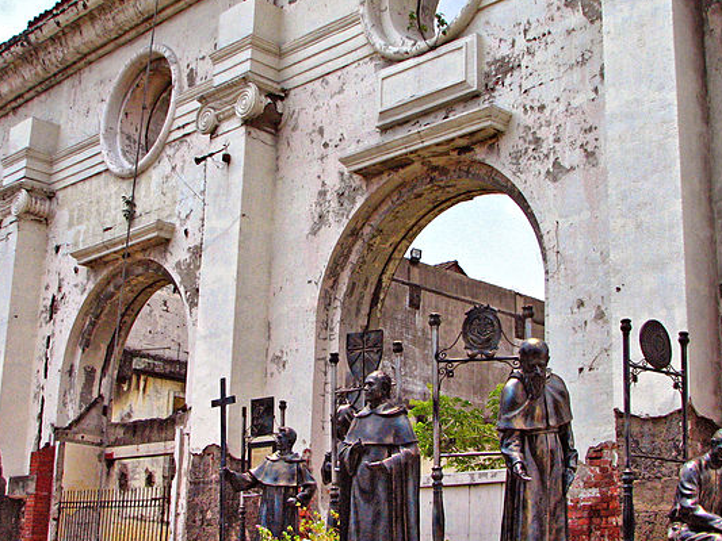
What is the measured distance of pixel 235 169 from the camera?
12627 millimetres

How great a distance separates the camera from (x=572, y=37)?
10.2 meters

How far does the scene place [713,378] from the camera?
27.7ft

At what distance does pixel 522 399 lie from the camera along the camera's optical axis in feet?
23.8

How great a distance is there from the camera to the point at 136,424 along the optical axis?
14.2m

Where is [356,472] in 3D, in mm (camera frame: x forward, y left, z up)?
(8200, 32, -1520)

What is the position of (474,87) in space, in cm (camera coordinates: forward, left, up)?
(1073, -111, 179)

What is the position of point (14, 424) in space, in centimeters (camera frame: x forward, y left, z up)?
(1522, 490, -218)

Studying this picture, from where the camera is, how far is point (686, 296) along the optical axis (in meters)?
8.35

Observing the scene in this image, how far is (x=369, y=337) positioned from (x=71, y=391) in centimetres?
675

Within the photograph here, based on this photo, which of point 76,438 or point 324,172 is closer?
point 324,172

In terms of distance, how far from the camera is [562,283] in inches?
379

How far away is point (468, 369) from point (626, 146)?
13.7 metres

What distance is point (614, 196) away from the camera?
29.5 feet

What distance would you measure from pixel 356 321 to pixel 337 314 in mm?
258

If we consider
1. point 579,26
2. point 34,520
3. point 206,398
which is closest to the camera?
point 579,26

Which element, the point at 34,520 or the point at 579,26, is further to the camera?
the point at 34,520

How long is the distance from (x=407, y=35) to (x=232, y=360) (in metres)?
4.00

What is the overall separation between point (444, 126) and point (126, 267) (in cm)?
556

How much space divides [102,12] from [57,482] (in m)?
6.66

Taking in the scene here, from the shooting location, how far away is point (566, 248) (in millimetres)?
9681

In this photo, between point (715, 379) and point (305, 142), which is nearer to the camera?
point (715, 379)

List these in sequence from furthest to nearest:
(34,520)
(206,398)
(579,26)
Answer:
(34,520)
(206,398)
(579,26)
